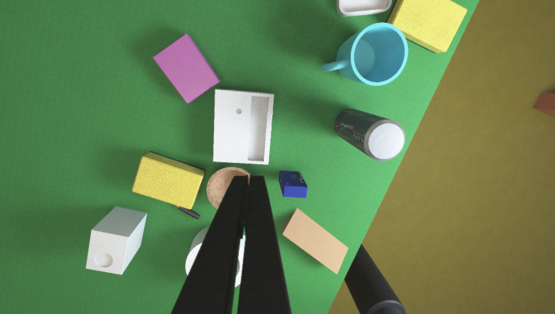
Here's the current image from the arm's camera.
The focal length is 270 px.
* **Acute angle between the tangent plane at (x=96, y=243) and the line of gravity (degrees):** 90
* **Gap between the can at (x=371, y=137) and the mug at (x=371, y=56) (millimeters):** 39
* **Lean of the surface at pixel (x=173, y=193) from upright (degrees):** 90
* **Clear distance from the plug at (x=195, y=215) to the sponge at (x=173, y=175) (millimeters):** 11
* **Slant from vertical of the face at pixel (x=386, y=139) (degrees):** 90
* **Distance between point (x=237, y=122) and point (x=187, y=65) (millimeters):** 107
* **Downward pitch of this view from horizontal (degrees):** 73
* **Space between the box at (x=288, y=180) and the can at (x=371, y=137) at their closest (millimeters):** 90
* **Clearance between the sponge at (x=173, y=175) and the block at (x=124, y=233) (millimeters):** 50
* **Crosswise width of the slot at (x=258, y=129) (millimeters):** 26
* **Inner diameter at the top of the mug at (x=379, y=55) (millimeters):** 69
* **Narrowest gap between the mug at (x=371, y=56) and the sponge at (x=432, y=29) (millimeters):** 25
